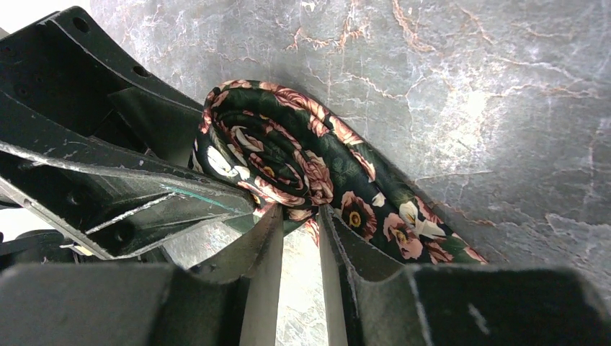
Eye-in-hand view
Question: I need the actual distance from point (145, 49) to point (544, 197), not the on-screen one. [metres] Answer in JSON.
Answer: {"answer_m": 0.345}

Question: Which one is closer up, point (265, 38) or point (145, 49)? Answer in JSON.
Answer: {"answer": "point (265, 38)"}

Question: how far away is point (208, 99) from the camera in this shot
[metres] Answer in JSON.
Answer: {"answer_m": 0.138}

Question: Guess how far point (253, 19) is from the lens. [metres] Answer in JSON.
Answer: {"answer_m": 0.178}

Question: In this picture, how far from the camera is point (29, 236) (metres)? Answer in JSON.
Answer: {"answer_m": 0.338}

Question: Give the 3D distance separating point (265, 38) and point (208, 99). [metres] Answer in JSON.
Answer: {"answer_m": 0.059}

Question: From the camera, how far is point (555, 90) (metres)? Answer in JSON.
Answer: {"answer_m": 0.087}

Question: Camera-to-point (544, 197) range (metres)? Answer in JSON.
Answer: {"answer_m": 0.092}

